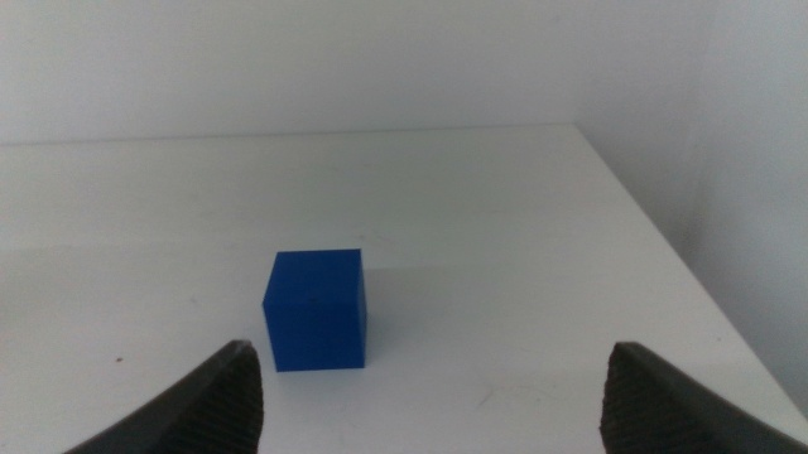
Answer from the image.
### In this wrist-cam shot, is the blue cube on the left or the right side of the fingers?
Left.

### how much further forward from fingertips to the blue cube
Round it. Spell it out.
Sixteen centimetres.

